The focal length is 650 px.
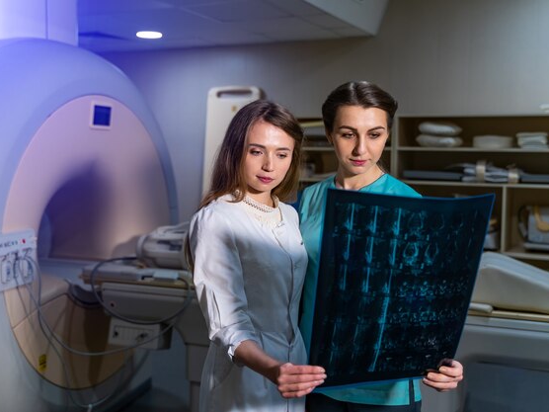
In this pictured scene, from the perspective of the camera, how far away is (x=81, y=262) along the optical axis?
3105 millimetres

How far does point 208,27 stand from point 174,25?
0.22m

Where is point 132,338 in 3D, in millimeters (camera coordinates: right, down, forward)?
(-598, 559, 2743)

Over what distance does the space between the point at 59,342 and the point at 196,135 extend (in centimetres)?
276

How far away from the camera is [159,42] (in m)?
4.79

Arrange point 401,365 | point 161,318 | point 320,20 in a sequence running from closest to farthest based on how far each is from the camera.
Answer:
point 401,365 < point 161,318 < point 320,20

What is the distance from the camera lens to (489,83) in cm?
413

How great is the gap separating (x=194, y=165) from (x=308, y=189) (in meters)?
3.71

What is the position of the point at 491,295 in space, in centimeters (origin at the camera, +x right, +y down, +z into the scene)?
(73, 30, 219)

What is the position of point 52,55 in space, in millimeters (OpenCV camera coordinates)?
(-838, -567, 2455)

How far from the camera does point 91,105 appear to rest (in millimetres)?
2668

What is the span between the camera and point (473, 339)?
2161 millimetres

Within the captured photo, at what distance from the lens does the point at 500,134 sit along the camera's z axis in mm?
4151

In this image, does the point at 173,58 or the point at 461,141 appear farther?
the point at 173,58

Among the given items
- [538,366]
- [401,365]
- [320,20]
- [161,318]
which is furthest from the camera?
[320,20]

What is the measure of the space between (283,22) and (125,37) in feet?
3.98

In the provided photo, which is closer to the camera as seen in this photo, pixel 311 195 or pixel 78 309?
pixel 311 195

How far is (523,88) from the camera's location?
13.2 feet

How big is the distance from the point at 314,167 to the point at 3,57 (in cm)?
265

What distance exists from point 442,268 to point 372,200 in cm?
19

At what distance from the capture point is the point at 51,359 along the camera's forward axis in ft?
8.40

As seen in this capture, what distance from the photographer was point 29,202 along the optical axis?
7.70ft

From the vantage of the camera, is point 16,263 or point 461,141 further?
point 461,141
